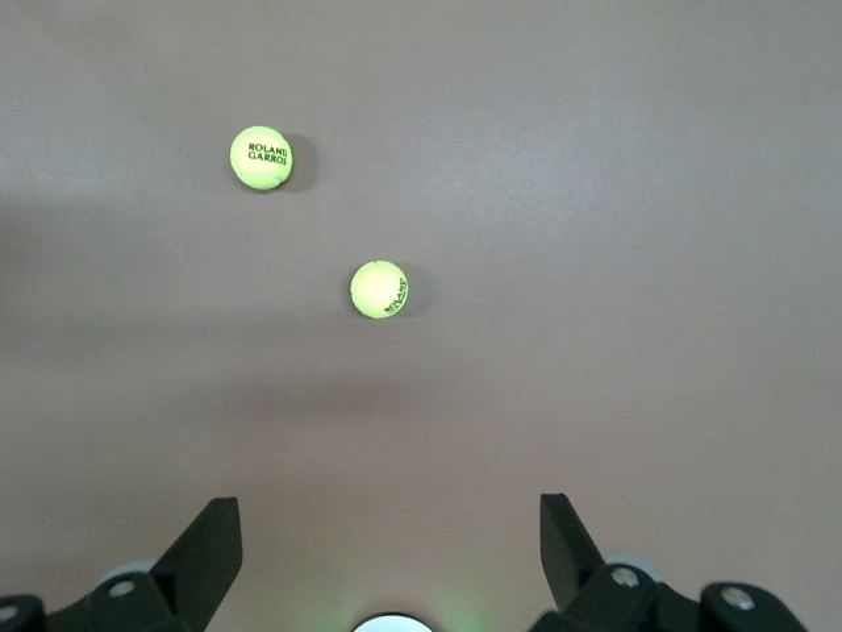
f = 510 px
Would you say the yellow-green tennis ball located at (261, 154) is wider than 0.04 meters? Reply YES or NO.

YES

